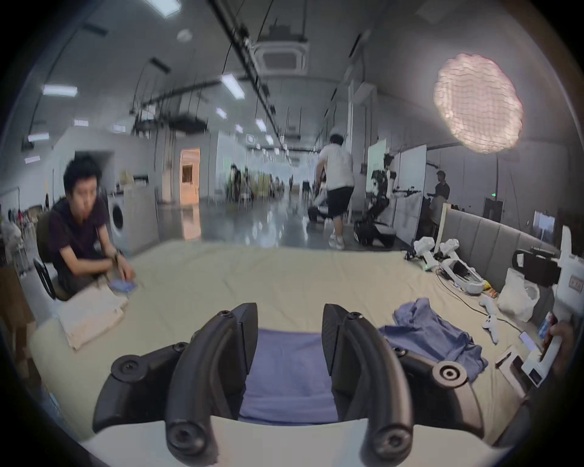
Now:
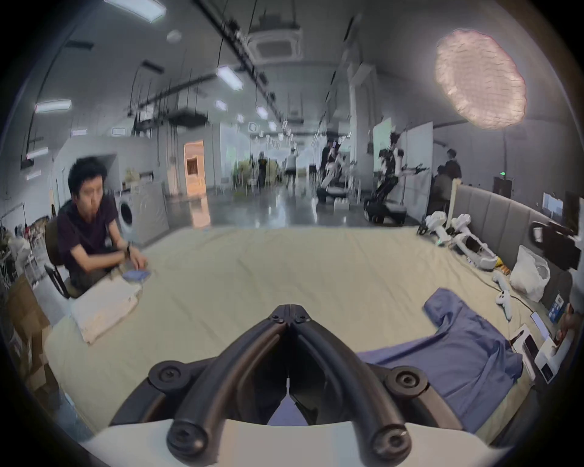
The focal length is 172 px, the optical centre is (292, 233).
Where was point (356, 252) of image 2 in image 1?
[342, 277]
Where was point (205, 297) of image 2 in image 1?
[189, 315]
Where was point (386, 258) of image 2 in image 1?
[371, 284]
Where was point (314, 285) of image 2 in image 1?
[298, 311]
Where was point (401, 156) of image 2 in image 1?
[393, 178]
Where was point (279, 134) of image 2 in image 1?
[275, 149]
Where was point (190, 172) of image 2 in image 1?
[184, 180]
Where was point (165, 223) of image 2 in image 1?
[155, 232]
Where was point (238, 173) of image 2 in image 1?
[232, 185]
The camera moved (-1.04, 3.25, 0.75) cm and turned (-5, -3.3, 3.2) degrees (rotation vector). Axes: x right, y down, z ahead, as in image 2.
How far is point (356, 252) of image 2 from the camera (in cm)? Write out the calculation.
Same point in image 1: (342, 277)
Lens distortion: small
With the camera's turn undone = (342, 277) rotated by (5, 3.3, -3.2) degrees = (354, 259)
Shift in y = 259 − 252 = 7 px, too small to triangulate
Depth ≈ 70.4 cm
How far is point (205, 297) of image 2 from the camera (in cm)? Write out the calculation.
Same point in image 1: (189, 315)
Lens distortion: too large to triangulate
Depth ≈ 44.0 cm
